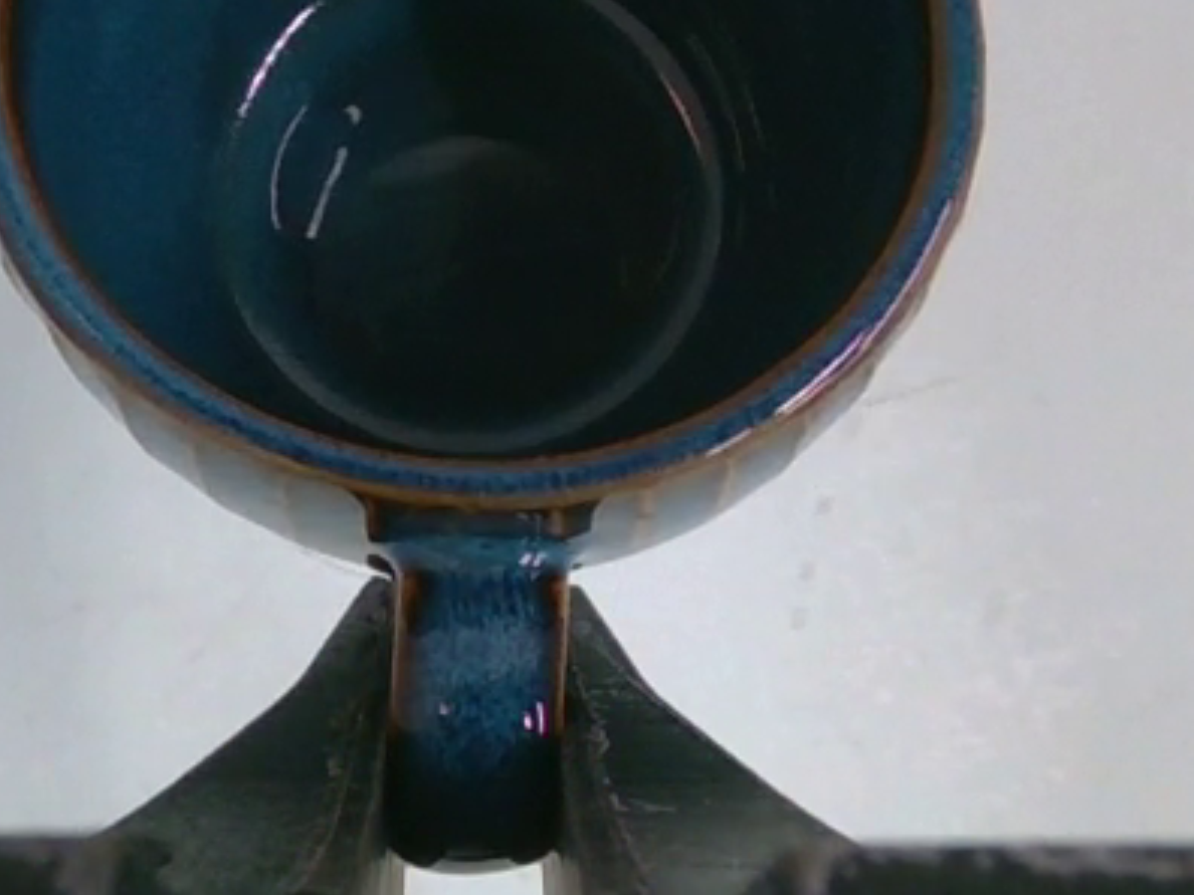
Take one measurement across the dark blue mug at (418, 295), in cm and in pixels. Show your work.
Physical size ≈ 6.7 cm
Edges: (28, 295), (921, 295)
Apparent size = 921 - 28 = 893 px
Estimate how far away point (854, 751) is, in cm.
29.6
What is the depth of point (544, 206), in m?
0.146
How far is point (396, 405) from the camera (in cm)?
14.1
